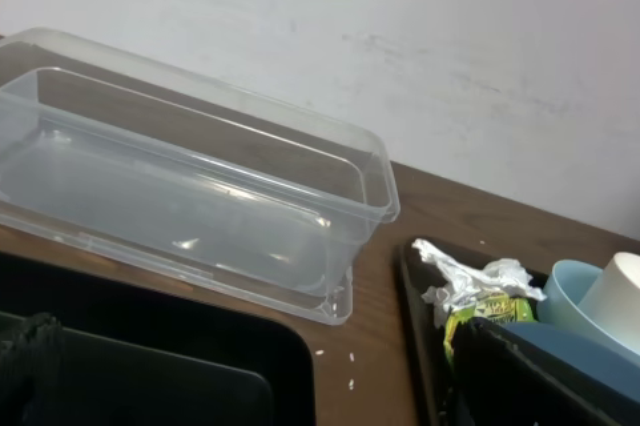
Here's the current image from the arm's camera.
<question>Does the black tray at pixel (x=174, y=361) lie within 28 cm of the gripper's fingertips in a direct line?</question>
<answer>Yes</answer>
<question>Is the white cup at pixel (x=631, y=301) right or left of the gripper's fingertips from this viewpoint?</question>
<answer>Right</answer>
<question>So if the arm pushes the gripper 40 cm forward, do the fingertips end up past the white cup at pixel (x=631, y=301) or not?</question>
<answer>Yes</answer>
